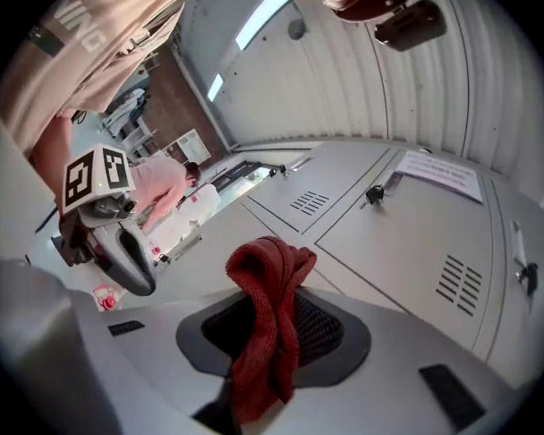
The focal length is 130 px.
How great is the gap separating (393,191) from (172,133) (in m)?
5.361

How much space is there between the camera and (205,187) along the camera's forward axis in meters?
1.478

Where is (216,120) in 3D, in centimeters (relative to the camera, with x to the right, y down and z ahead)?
(-183.9, -321.8, 376.2)

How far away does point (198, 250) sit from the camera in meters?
0.322

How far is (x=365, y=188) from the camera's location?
0.247m

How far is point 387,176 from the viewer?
0.242 m

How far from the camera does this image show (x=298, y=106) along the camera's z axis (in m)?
1.644

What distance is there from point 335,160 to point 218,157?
485.6cm

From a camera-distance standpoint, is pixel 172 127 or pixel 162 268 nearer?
pixel 162 268

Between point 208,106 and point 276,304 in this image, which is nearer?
point 276,304

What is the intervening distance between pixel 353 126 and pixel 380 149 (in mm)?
1379

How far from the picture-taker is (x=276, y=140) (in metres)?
2.544

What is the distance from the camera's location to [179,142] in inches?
140.34

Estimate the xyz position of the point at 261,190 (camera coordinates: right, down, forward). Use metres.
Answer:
(-0.032, -0.086, 0.419)

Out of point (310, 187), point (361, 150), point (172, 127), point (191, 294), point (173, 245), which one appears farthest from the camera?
point (172, 127)

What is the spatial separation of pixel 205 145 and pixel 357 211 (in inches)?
200.37

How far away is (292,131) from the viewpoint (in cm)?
210.7

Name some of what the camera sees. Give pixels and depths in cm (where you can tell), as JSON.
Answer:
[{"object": "cloth", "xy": [270, 321], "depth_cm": 7.6}, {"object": "paper label", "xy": [440, 176]}, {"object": "doors", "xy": [409, 232]}]
